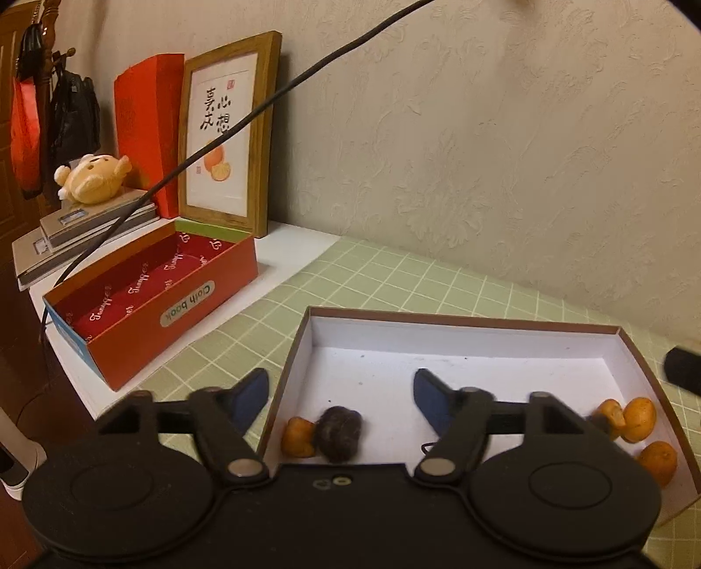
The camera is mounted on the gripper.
Q1. Are the camera and the point at (493, 71) more than 0.53 m apart?
A1. No

Q2. Estimate the distance from the camera to the point at (609, 370).
A2. 0.253 m

Q3. Is distance camera to the point at (269, 43) smaller than 0.2 m?
A3. No

